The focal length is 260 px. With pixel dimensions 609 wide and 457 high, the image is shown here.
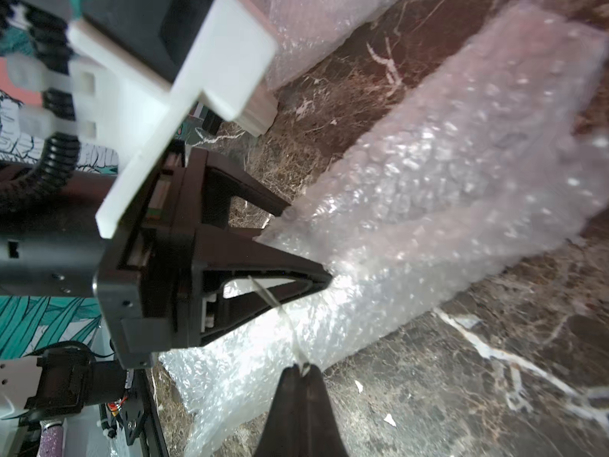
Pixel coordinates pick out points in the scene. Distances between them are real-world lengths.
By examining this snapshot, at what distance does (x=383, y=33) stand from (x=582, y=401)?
0.316 meters

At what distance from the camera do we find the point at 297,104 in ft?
1.124

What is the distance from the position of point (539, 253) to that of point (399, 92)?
6.62 inches

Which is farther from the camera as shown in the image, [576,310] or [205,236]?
[576,310]

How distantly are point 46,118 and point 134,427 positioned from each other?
0.476 metres

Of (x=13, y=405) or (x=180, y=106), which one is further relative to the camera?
(x=13, y=405)

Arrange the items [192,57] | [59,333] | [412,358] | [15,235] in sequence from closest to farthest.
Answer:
[192,57] → [15,235] → [412,358] → [59,333]

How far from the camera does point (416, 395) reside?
0.172m

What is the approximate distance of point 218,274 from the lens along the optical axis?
108 millimetres

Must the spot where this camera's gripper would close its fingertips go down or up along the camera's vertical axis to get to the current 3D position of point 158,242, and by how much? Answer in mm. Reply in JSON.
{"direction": "up", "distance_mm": 48}

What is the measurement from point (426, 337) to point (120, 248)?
18.5 cm

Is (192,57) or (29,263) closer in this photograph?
(192,57)

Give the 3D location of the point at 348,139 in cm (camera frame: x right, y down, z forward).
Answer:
(4.5, -8.5, 27.0)

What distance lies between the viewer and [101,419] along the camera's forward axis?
1.365 ft

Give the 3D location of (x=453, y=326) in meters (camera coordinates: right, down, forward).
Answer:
(0.097, 0.060, 0.169)

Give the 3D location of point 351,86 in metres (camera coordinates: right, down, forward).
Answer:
(0.052, -0.146, 0.288)

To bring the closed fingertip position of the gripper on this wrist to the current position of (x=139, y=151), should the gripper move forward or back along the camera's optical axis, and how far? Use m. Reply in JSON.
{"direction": "back", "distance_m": 0.020}

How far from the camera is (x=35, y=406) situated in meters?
0.325

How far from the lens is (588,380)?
0.424 ft

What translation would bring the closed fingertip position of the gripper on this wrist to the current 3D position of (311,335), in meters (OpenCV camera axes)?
(0.007, 0.007, 0.059)

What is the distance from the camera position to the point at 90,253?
0.327 feet

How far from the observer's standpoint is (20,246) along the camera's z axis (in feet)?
0.308

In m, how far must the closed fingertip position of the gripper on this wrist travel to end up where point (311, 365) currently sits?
0.009

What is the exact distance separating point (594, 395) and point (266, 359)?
0.542ft

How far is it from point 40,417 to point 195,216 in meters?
0.458

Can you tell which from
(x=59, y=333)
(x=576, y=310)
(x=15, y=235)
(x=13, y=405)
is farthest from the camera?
(x=59, y=333)

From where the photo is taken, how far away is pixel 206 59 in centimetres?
6.6
